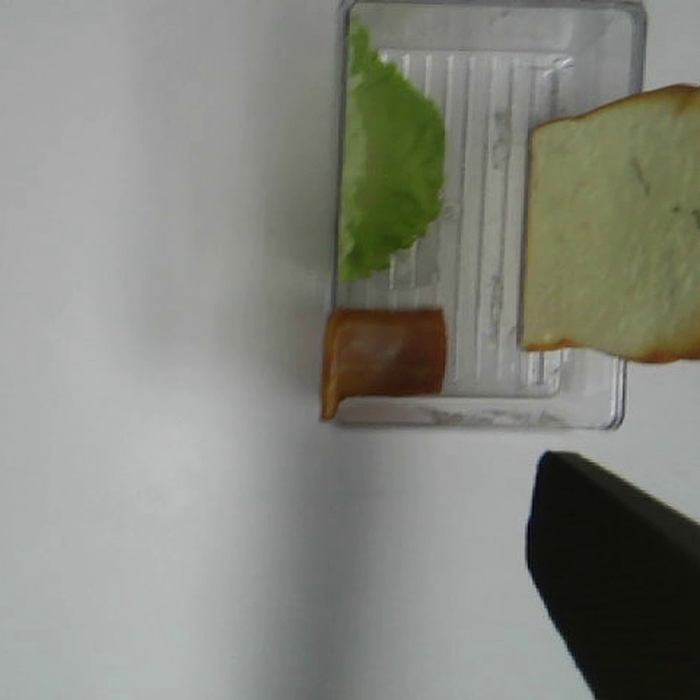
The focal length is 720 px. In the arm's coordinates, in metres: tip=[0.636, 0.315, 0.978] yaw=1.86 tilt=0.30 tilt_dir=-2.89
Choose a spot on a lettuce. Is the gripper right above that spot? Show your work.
Lettuce: pixel (395, 130)
Spot straight below the gripper: (229, 349)
Gap right in the image ≈ 0.081 m
Gap up in the image ≈ 0.111 m
Image right, in the arm's axes = (cos(yaw), sin(yaw)) = (cos(1.86), sin(1.86)) = (-0.285, 0.958)
Image up, in the arm's axes = (-sin(yaw), cos(yaw)) = (-0.958, -0.285)
Move = gap right × image right + gap up × image up = 0.081 × (-0.285, 0.958) + 0.111 × (-0.958, -0.285) = (-0.129, 0.046) m
New position = tip + move = (0.636, 0.315) + (-0.129, 0.046) = (0.507, 0.361) m
Distance to move = √((-0.129)² + 0.046²) = 0.137 m
Lined up (within 0.02 m)? 0.137 ≥ 0.02, so no
